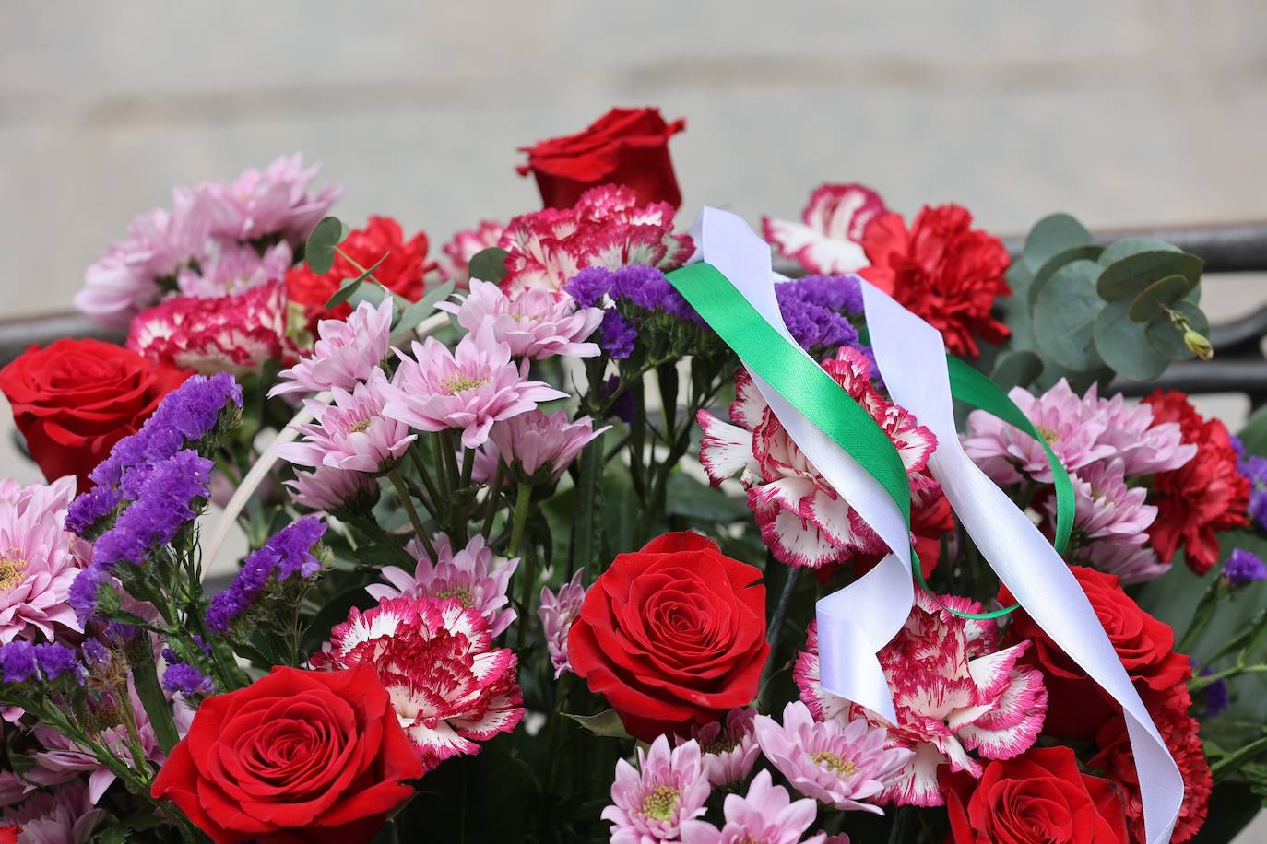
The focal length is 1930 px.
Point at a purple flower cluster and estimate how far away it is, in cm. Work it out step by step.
Location: (265, 567)
Edges: (207, 624), (322, 521)
Size in the image = √((322 - 207)² + (624 - 521)²) = 154 px
Actual size ≈ 4.5 cm
Depth = focal length · actual size / size in the image = 1930 · 4.5 / 154 = 56.4 cm
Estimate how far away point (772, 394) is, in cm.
61.0
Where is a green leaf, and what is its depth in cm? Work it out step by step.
Location: (1068, 315)
Edges: (1064, 366), (1074, 261)
Size in the image = √((1074 - 1064)² + (366 - 261)²) = 105 px
Actual size ≈ 4.1 cm
Depth = focal length · actual size / size in the image = 1930 · 4.1 / 105 = 75.4 cm
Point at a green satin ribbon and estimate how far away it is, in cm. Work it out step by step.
Location: (843, 407)
Edges: (668, 275), (1067, 533)
Size in the image = √((1067 - 668)² + (533 - 275)²) = 475 px
Actual size ≈ 15.1 cm
Depth = focal length · actual size / size in the image = 1930 · 15.1 / 475 = 61.4 cm
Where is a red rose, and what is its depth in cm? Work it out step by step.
Location: (671, 636)
Edges: (609, 701), (740, 562)
Size in the image = √((740 - 609)² + (701 - 562)²) = 191 px
Actual size ≈ 5.7 cm
Depth = focal length · actual size / size in the image = 1930 · 5.7 / 191 = 57.6 cm
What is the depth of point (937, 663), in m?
0.59
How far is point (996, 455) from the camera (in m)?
0.67
